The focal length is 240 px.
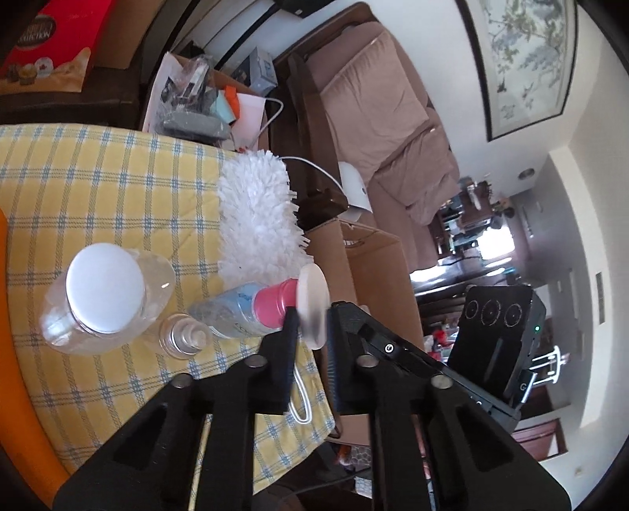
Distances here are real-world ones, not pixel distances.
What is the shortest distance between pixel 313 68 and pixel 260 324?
896mm

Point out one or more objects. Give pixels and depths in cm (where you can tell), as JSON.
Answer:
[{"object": "small clear spray bottle", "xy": [185, 335]}, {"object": "flat cream disc cap", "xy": [311, 283], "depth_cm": 12.9}, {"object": "yellow checked tablecloth", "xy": [98, 176]}, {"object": "white lid", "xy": [104, 291], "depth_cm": 5.7}]

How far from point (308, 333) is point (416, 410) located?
0.219ft

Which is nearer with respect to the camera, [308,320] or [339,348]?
[339,348]

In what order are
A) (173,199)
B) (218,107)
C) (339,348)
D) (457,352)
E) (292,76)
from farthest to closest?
(292,76) > (218,107) > (173,199) > (457,352) > (339,348)

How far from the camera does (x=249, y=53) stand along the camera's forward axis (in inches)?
26.81

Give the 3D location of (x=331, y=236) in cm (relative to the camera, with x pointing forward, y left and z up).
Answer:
(33.5, -2.9, 2.8)

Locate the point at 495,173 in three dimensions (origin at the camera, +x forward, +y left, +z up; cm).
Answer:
(223.8, -223.5, 101.4)

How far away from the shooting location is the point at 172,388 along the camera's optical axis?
6.2 cm

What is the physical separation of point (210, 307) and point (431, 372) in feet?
0.526

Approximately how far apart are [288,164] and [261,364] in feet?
1.729

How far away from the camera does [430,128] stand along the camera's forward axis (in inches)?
42.62

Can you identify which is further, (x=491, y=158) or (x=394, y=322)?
(x=491, y=158)

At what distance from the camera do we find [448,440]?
0.043 meters

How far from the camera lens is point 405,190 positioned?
1.467 m

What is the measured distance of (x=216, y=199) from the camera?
0.263 meters

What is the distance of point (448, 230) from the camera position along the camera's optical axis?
2094 millimetres

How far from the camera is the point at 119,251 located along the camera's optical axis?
6.3 cm
